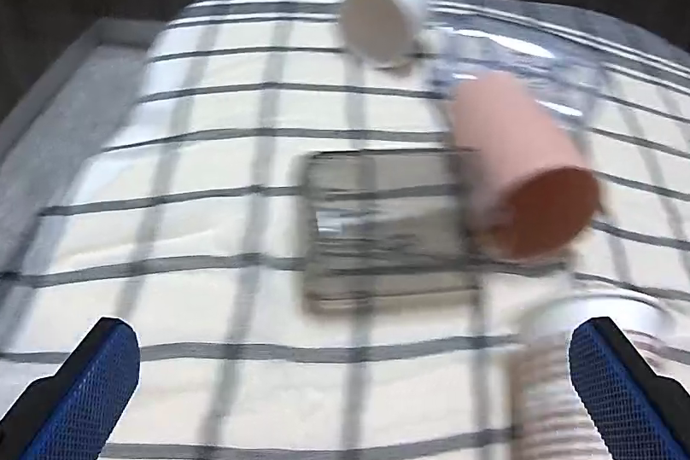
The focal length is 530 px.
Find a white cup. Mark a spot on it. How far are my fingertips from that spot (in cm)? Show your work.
Where the fingertips would meet: at (354, 308), depth ≈ 13.1 cm
White cup: at (383, 17), depth ≈ 38.5 cm
Forward = object depth - fingertip depth = 38.5 - 13.1 = 25.4 cm
Right of the fingertips ≈ 2.1 cm
Down from the fingertips ≈ -15.1 cm
Total distance = √(forward² + right² + down²) = √(25.4² + 2.1² + (-15.1)²) = 29.6 cm
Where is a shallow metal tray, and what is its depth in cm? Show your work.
Location: (383, 226)
Edges: (386, 149), (390, 299)
Apparent size = √((390 - 386)² + (299 - 149)²) = 150 px
True size ≈ 8.2 cm
Depth = focal length × true size / apparent size = 530 × 8.2 / 150 = 29.0 cm
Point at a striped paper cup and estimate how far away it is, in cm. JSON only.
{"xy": [566, 439], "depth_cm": 18.1}
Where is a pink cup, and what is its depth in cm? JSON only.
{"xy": [523, 166], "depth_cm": 25.0}
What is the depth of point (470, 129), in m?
0.297
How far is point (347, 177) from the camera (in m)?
0.259
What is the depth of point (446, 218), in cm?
29.9
